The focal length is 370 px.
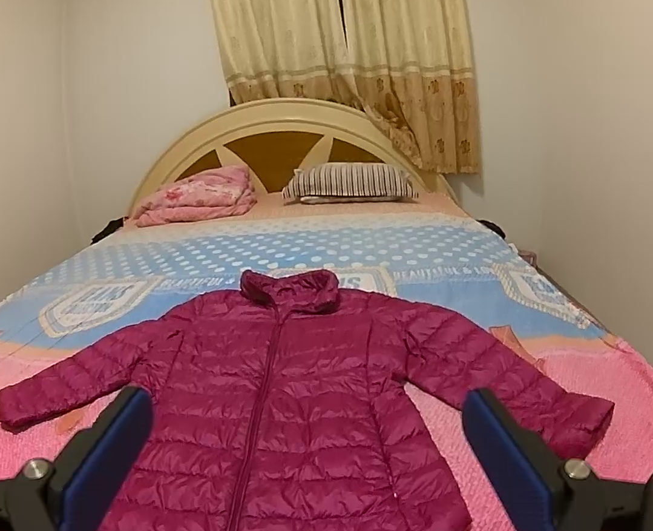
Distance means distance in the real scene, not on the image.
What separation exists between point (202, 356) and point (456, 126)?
180.1cm

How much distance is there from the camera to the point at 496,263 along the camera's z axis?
36.42 inches

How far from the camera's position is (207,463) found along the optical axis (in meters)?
0.342

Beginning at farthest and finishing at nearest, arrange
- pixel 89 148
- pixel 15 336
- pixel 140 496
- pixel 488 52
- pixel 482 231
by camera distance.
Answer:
1. pixel 89 148
2. pixel 488 52
3. pixel 482 231
4. pixel 15 336
5. pixel 140 496

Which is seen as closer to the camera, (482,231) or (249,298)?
(249,298)

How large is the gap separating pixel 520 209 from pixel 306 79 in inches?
55.85

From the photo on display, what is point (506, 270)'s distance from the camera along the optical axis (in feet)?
2.856

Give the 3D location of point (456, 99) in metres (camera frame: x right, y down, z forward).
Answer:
(0.704, -0.896, 1.781)

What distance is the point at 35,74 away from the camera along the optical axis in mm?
1554

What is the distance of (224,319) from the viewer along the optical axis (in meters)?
0.670

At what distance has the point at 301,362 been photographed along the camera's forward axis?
0.526 metres

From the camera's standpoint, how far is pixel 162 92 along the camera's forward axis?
1.878m

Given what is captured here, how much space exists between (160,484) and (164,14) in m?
2.364

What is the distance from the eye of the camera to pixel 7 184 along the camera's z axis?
1.475m

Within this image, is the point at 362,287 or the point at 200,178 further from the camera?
the point at 200,178

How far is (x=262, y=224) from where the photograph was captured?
1.403m

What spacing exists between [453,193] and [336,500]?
189.2 centimetres

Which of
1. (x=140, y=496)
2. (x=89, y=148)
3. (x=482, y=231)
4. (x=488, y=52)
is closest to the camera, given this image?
(x=140, y=496)

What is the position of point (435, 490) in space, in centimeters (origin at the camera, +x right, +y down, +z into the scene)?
(10.6, 20.9, 29.2)

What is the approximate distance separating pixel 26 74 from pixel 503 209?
2.996m

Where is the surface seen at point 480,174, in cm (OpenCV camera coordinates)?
(87.6, -51.8, 194.1)

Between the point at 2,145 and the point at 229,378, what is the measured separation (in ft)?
6.774

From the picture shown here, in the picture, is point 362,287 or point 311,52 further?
point 311,52
